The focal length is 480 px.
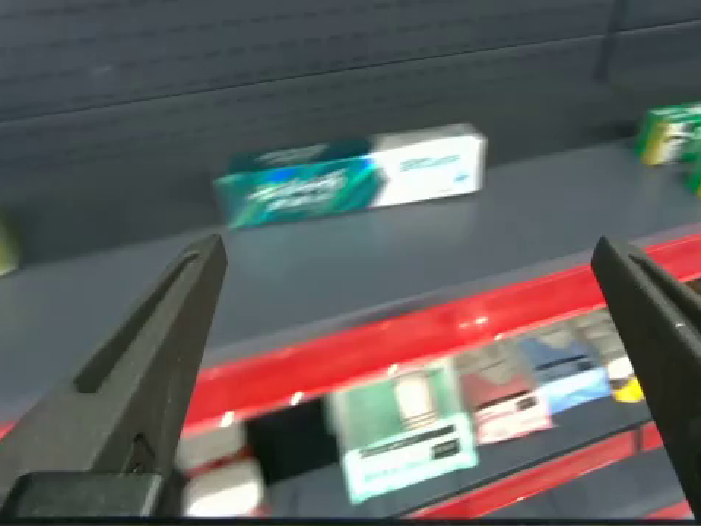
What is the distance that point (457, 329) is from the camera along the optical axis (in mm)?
348

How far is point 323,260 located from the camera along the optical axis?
377mm

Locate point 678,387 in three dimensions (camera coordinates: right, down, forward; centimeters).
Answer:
(6.7, 2.6, 9.5)

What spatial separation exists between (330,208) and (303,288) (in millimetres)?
93

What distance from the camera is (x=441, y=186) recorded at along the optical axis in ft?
1.386

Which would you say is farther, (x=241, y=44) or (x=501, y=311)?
(x=241, y=44)

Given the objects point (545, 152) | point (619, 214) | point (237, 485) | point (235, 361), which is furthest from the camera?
point (237, 485)

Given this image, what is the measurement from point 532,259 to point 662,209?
0.136 metres

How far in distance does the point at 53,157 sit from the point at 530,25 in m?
0.550

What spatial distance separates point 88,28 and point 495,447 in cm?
69.6

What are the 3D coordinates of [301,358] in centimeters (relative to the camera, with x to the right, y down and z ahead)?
(-3.2, 6.4, 32.5)

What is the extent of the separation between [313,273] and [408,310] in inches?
3.09

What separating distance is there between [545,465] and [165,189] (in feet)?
2.017

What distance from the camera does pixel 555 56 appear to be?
0.602m

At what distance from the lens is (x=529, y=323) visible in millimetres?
360

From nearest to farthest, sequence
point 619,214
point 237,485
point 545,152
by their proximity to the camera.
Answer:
point 619,214 < point 545,152 < point 237,485

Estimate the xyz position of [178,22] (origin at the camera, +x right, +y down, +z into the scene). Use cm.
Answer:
(-16.3, -23.0, 47.8)

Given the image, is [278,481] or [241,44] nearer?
[241,44]

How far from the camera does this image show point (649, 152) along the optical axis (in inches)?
18.00

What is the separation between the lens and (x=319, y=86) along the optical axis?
54.9 cm

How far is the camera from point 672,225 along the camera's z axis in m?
0.377

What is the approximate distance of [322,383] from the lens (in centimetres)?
34.0

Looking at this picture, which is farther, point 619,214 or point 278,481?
point 278,481
